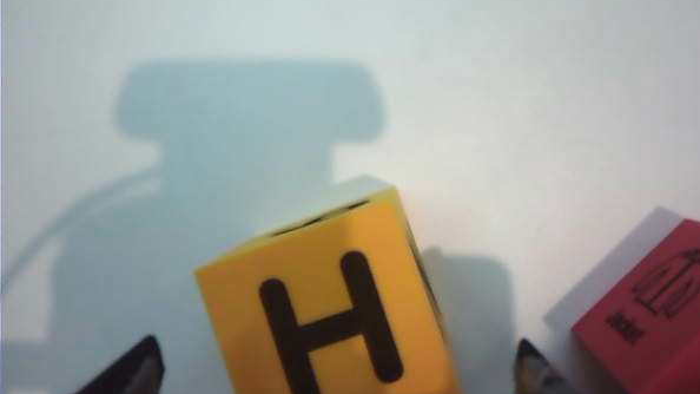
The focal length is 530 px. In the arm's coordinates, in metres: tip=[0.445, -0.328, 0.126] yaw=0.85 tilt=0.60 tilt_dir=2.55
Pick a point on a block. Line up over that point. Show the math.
Block: pixel (672, 330)
Going straight down, the gripper lands at: (357, 320)
Error right in the picture ~ 0.075 m
Error up in the picture ~ -0.002 m
Picture right, in the arm's axes = (cos(yaw), sin(yaw)) = (cos(0.85), sin(0.85)) = (0.660, 0.751)
Picture up, in the arm's axes = (-sin(yaw), cos(yaw)) = (-0.751, 0.660)
Move = error right * picture right + error up * picture up = 0.075 * (0.660, 0.751) + (-0.002) * (-0.751, 0.660) = (0.051, 0.055) m
Target = tip + move = (0.445, -0.328) + (0.051, 0.055) = (0.496, -0.273) m
Distance to move = sqrt(0.051**2 + 0.055**2) = 0.075 m
Lined up to begin with (within 0.02 m)? 0.075 >= 0.02, so no
